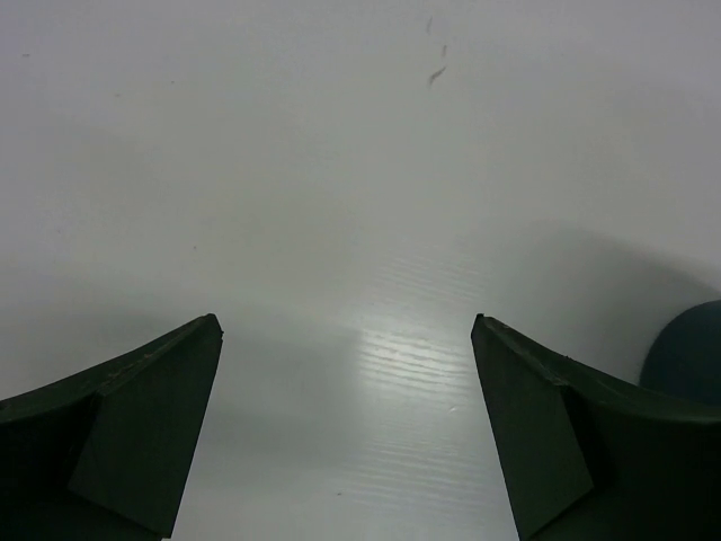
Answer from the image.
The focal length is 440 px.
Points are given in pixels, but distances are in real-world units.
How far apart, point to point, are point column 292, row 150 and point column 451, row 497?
approx 23.0 centimeters
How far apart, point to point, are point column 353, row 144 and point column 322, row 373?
approx 14.5 centimeters
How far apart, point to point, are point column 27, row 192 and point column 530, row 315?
approx 30.9 centimeters
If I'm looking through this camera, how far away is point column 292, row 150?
27.7 centimeters or so.
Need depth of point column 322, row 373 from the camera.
25.7 centimeters or so.
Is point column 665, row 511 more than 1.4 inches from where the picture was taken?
yes
